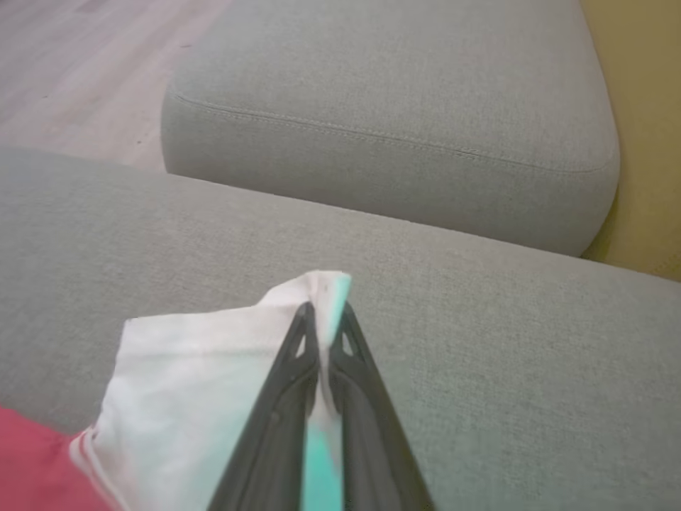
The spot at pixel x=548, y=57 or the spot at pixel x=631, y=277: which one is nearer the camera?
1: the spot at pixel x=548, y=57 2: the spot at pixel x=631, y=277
2: the spot at pixel x=631, y=277

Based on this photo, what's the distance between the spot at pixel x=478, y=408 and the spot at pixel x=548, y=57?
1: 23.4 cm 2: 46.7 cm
2: 46.7 cm

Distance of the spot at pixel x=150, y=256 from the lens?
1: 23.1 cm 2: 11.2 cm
1: 23.1 cm

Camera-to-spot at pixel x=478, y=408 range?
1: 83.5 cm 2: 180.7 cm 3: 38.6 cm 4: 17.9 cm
4: 17.9 cm

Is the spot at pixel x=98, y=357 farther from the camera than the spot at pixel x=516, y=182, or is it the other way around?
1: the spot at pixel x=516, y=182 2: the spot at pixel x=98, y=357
1: the spot at pixel x=516, y=182

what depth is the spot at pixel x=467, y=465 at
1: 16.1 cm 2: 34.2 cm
1: 16.1 cm

